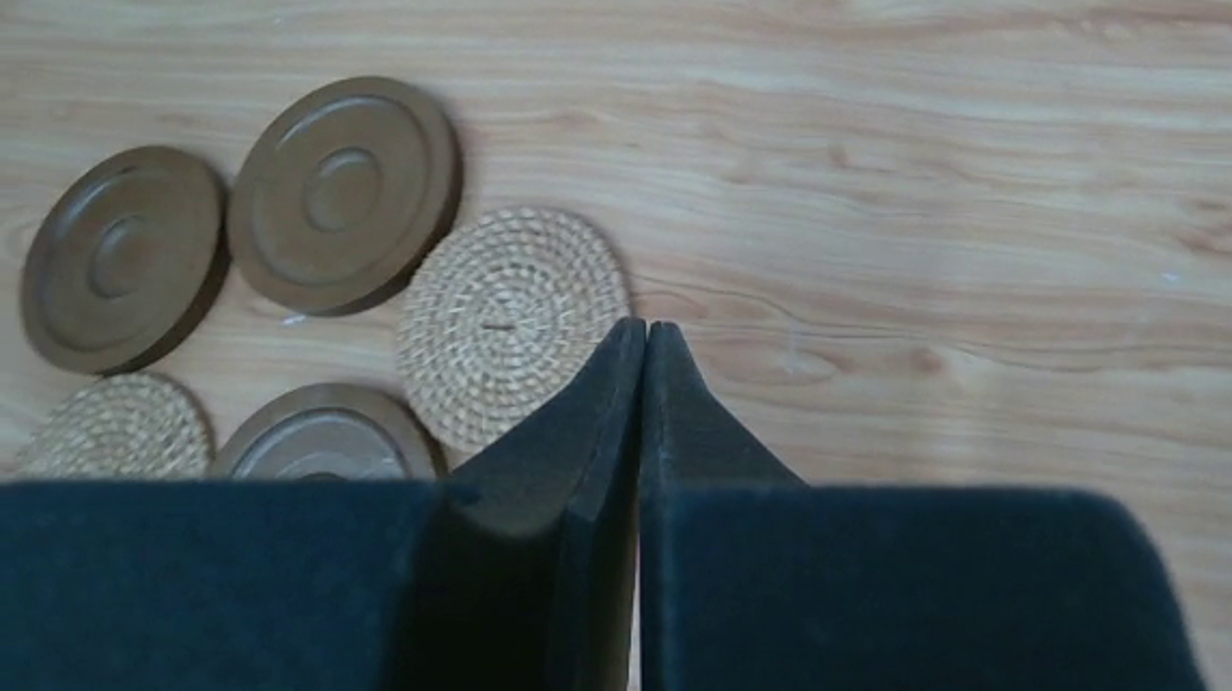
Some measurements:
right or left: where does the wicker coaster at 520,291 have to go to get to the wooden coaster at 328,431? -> left
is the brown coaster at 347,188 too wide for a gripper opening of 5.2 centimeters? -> yes
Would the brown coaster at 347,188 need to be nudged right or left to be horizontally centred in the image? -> right
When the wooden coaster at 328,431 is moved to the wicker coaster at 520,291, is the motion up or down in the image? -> up
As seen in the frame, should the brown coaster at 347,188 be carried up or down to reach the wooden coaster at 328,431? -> down
